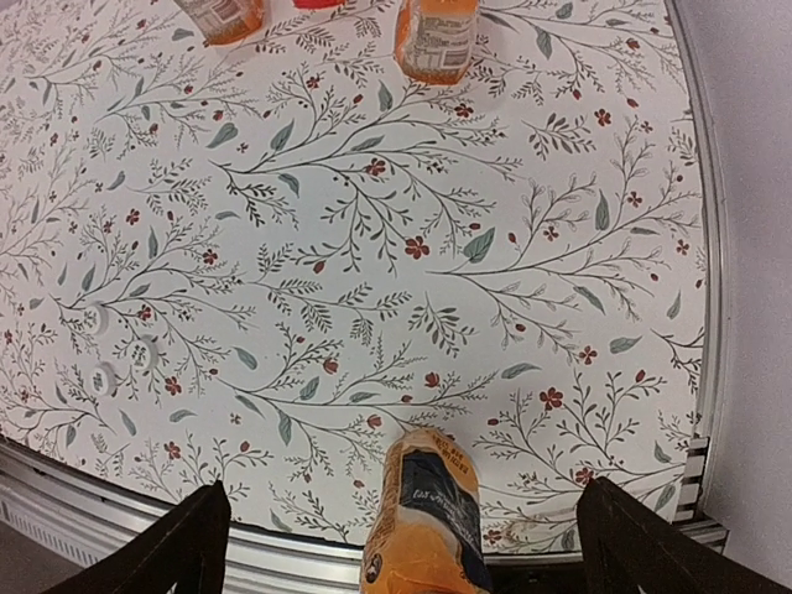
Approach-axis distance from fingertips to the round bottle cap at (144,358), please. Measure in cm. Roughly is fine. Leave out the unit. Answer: 22
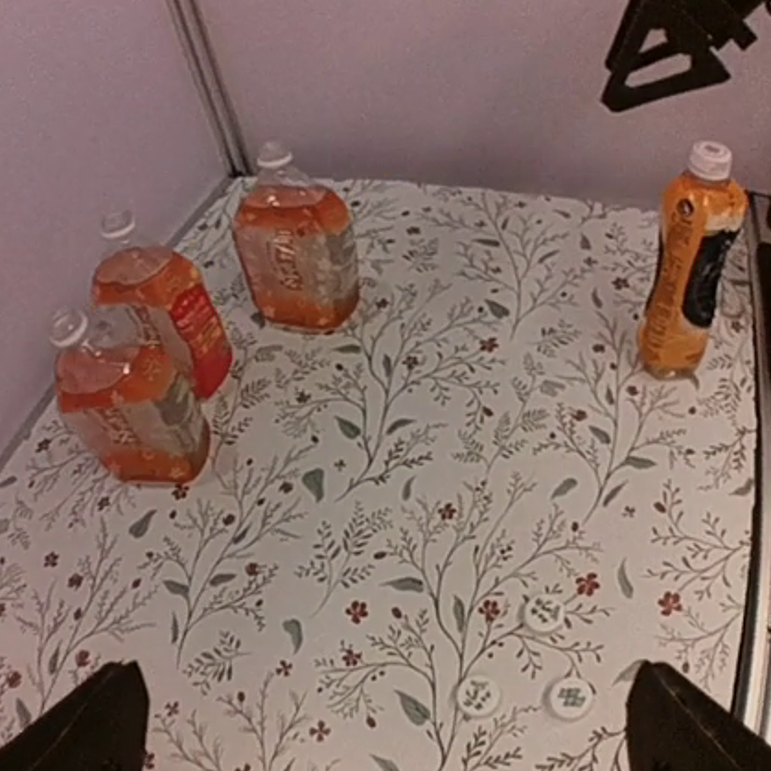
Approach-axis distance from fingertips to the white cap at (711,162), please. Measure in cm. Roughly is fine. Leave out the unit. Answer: 34
